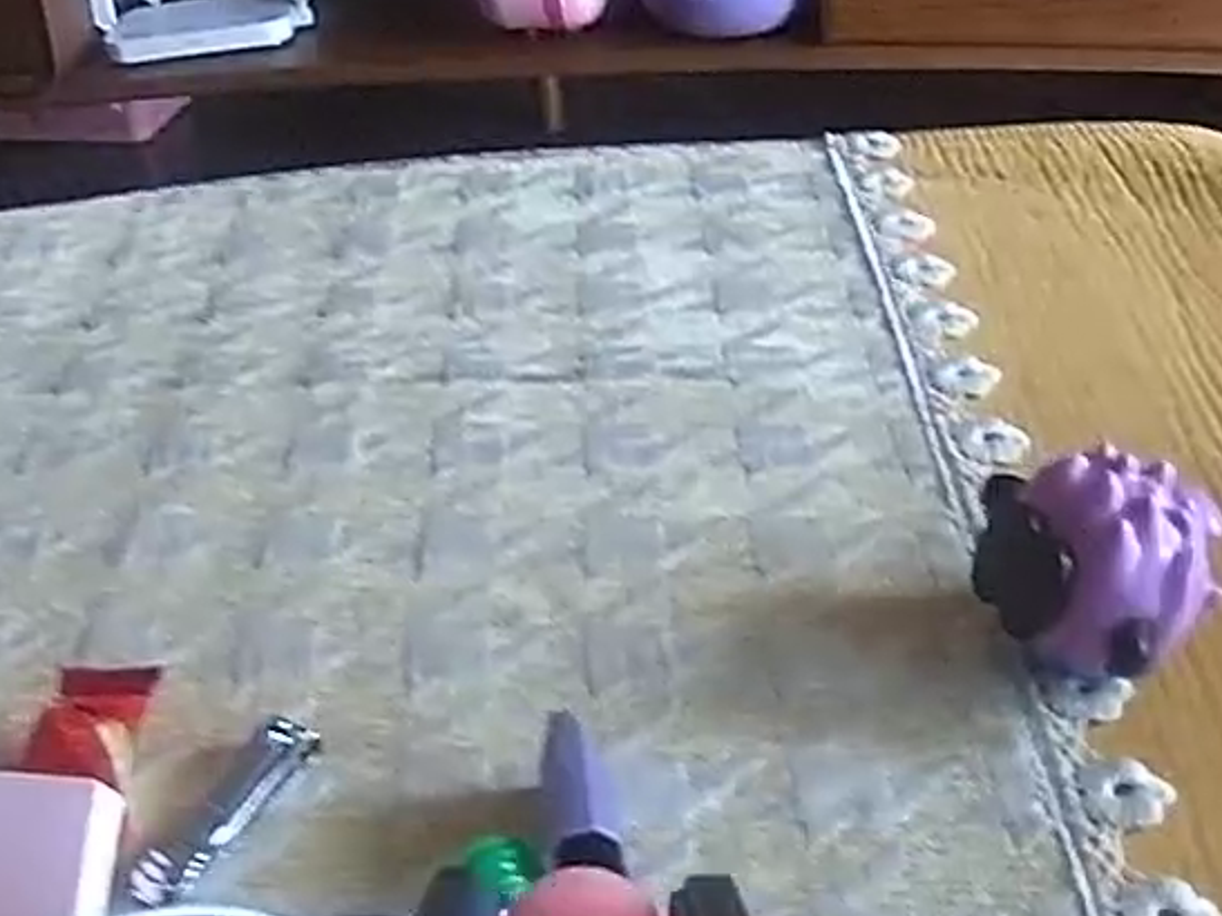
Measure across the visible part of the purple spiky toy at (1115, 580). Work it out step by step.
Physical size ≈ 5.5 cm
Opposite edges: (1012, 472), (1180, 648)
Size in pixels = √((1180 - 1012)² + (648 - 472)²) = 243 px
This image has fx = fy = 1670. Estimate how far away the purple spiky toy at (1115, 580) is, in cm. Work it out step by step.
Depth = focal length × physical size / size in pixels = 1670 × 5.5 / 243 = 37.8 cm
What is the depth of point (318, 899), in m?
0.336
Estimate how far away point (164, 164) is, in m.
1.948
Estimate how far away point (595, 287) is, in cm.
54.6
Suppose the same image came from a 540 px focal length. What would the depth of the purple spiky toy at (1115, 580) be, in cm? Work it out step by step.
Depth = focal length × physical size / size in pixels = 540 × 5.5 / 243 = 12.2 cm
